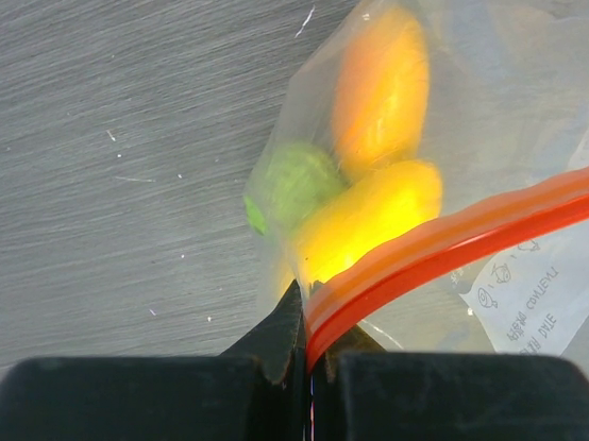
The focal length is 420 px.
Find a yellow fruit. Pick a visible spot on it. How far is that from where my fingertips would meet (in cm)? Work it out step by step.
Where the fingertips would meet: pixel (308, 287), depth: about 14.9 cm
Yellow fruit: pixel (384, 79), depth: about 29.7 cm
Ahead = object depth - fingertip depth = 29.7 - 14.9 = 14.8 cm
Right of the fingertips: about 5.2 cm
Down from the fingertips: about -13.2 cm
Straight-line distance = sqrt(ahead^2 + right^2 + down^2) = sqrt(14.8^2 + 5.2^2 + (-13.2)^2) = 20.5 cm
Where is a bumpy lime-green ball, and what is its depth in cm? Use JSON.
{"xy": [295, 180], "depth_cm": 31.8}
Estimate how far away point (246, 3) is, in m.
0.308
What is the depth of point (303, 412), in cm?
8.5
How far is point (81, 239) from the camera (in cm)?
38.6
